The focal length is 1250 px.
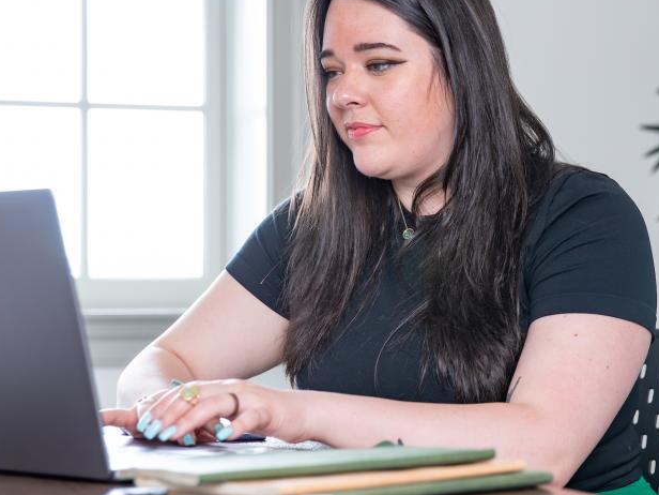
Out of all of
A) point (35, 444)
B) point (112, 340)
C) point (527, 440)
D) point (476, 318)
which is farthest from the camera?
point (112, 340)

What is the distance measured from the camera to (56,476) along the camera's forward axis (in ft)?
3.64

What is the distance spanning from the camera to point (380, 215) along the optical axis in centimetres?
193

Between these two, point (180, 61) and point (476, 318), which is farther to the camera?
point (180, 61)

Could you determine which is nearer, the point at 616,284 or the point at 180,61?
the point at 616,284

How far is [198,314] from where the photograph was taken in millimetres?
2006

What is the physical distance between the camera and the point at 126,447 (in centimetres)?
135

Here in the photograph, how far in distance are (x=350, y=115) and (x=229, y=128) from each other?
1.41 metres

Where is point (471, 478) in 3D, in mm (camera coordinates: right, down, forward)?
(109, 178, 967)

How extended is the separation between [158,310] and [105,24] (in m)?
0.73

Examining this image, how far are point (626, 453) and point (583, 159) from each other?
1.78 m

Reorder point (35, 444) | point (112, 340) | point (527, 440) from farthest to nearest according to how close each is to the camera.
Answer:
point (112, 340)
point (527, 440)
point (35, 444)

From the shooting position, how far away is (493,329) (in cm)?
165

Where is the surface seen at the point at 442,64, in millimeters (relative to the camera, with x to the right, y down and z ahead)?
(164, -265, 1815)

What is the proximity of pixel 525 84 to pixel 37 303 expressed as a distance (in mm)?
2428

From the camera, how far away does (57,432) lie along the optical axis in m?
1.08

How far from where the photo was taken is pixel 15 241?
1.01 metres

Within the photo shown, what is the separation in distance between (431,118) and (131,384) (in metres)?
0.58

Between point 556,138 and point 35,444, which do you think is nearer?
point 35,444

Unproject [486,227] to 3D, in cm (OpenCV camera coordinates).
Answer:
(22, -3, 174)

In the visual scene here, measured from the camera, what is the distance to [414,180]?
6.26ft

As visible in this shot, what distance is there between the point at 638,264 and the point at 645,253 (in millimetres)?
35

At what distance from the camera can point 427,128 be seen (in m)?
1.82
